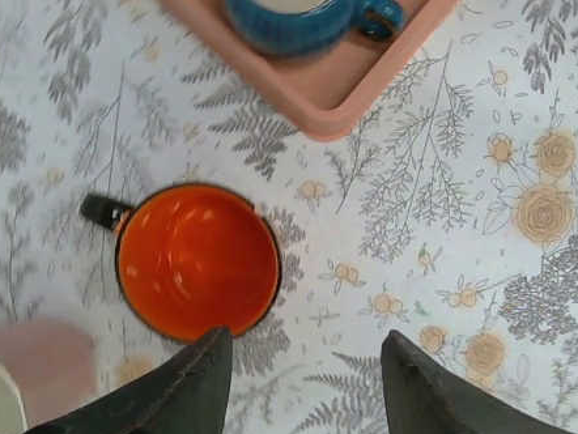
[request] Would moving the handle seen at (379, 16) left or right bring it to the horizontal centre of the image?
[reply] left
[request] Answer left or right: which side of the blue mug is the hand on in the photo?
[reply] right
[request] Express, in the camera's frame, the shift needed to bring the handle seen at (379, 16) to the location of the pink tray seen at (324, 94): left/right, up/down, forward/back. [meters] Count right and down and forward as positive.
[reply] [-0.029, +0.027, +0.048]
